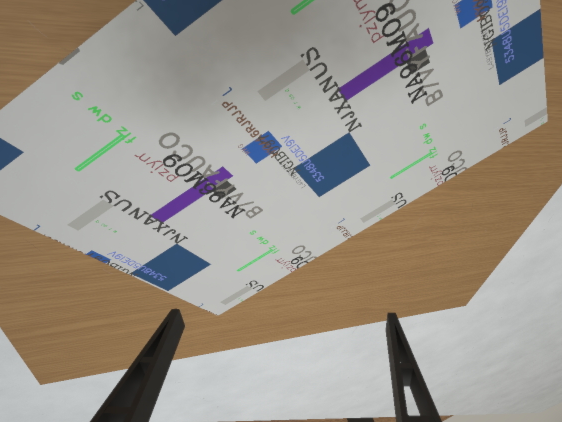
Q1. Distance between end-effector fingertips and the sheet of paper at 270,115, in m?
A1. Around 0.115 m, I'd say.

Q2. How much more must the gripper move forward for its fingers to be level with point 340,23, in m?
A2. Approx. 0.113 m.

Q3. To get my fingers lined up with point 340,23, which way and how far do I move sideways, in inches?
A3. Estimate: 0.7 in right.

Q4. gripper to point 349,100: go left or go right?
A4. It's right for point 349,100.

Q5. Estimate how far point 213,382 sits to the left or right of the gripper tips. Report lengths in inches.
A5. 4.2 in left to line up with point 213,382.

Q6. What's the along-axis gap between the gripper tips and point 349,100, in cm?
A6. 12.3 cm from the fingertips.

